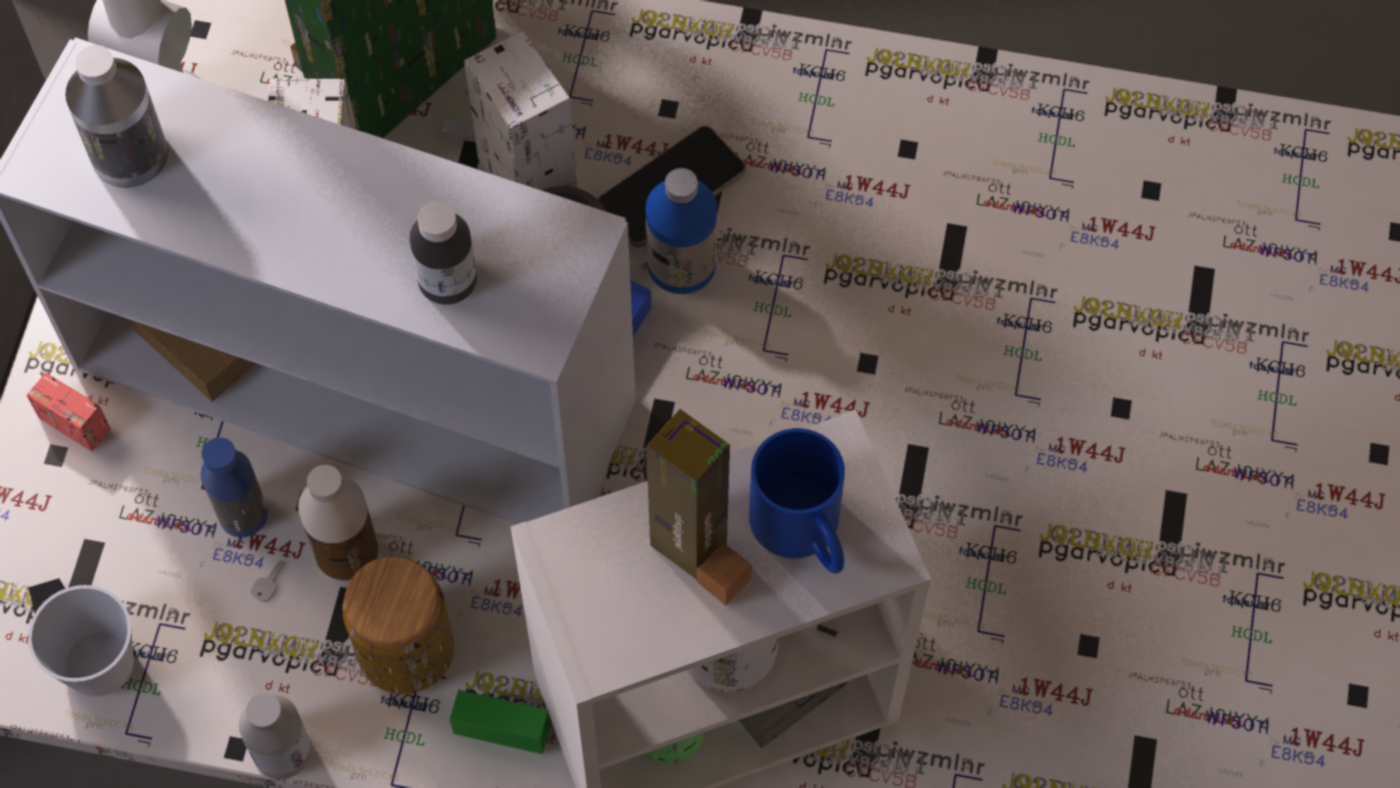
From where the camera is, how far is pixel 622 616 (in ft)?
6.458

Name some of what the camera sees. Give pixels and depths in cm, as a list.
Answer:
- block [500, 721]: 224.8 cm
- bottle [275, 736]: 219.0 cm

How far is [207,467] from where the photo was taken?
2258mm

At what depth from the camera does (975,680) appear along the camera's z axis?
2312 millimetres

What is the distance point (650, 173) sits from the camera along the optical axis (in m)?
2.536

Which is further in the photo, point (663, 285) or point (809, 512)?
point (663, 285)

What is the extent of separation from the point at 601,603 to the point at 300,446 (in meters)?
0.541

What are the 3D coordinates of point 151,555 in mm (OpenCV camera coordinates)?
(-511, 150, 2363)

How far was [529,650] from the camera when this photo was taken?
7.621 ft

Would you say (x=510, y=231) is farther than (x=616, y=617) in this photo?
Yes

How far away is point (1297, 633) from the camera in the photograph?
7.653ft

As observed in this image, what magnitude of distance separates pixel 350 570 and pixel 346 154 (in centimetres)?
40.0

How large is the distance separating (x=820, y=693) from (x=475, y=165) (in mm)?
664

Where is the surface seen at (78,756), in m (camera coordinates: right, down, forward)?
(-0.712, 0.415, 2.905)

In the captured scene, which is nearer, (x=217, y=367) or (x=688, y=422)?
(x=688, y=422)

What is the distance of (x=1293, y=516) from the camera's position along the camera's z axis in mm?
2384

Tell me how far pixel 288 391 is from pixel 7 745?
2.443 feet

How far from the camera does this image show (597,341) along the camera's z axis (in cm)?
216.7
